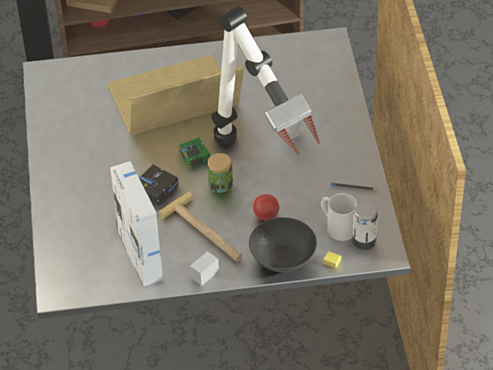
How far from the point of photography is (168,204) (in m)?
4.55

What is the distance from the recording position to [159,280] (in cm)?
437.9

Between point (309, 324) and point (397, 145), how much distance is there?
766 mm

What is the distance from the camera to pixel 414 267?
4.93 meters

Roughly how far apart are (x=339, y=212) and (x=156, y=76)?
80.6cm

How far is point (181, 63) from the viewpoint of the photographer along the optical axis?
4.96 m

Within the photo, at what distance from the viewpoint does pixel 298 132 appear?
473.5 cm

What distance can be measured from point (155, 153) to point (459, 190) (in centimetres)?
100.0

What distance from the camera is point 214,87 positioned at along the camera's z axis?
15.392 ft

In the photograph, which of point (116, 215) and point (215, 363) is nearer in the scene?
point (116, 215)

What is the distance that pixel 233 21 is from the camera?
169.98 inches

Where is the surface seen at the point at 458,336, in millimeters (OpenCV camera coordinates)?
(716, 511, 5344)

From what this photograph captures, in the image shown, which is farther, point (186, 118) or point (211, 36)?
point (211, 36)

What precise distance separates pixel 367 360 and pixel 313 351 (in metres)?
0.18

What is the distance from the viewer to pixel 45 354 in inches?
210.01

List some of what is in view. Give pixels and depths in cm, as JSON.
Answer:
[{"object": "bowl", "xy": [283, 243], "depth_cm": 445.7}, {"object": "box", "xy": [136, 223], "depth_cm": 417.9}]

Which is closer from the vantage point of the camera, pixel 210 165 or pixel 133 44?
pixel 210 165

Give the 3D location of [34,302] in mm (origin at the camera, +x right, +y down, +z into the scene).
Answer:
(-735, 407, 5488)
